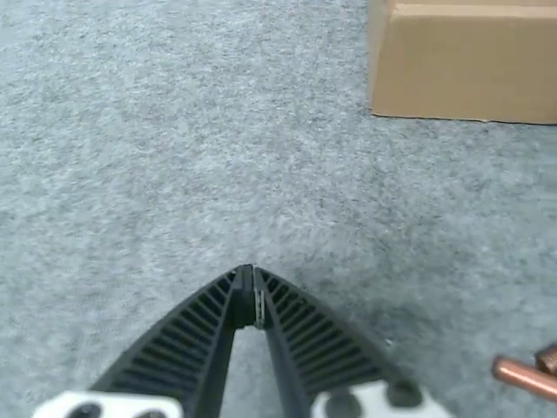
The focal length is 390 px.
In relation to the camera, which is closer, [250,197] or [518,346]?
[518,346]

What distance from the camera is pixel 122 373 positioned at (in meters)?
0.08

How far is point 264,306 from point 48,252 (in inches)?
5.70

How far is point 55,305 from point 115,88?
0.15 meters

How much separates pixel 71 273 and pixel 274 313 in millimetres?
135

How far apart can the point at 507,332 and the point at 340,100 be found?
0.516 ft

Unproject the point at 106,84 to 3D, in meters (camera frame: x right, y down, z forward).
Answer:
(-0.116, -0.085, 0.268)

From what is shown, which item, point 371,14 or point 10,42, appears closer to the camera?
point 371,14

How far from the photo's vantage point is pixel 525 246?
0.626ft

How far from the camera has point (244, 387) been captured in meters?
0.16

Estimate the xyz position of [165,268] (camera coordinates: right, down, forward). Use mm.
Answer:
(-55, 29, 194)

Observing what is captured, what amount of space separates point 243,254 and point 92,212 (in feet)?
0.29

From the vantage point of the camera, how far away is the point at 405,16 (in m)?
0.19

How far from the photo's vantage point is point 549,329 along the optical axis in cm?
17.0

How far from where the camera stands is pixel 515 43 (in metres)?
0.19

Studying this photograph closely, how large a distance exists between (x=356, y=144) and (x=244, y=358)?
133mm

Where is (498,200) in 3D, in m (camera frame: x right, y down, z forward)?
(0.115, -0.004, 0.205)

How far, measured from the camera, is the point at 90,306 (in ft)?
0.61

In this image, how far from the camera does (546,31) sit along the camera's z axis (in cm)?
18.1

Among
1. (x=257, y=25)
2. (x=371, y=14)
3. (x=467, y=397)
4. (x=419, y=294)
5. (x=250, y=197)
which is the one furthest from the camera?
(x=257, y=25)

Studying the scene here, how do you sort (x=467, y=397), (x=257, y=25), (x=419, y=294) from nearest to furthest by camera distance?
(x=467, y=397) → (x=419, y=294) → (x=257, y=25)

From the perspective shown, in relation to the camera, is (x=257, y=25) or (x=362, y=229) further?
(x=257, y=25)

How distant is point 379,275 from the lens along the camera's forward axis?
0.613 ft
